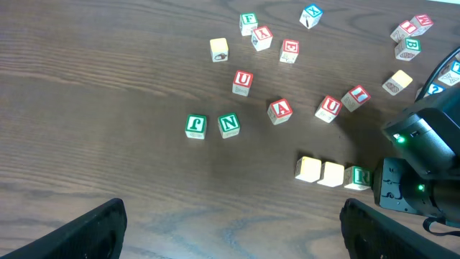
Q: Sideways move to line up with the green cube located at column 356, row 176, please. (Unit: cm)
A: right by 19.2 centimeters
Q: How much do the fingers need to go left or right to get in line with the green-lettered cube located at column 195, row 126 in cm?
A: left by 5.7 centimeters
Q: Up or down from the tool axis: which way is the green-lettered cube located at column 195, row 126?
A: down
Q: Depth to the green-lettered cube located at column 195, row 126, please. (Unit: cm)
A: 37.3 centimeters
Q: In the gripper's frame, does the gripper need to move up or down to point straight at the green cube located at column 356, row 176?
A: down
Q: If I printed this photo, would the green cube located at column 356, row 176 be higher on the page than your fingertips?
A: yes
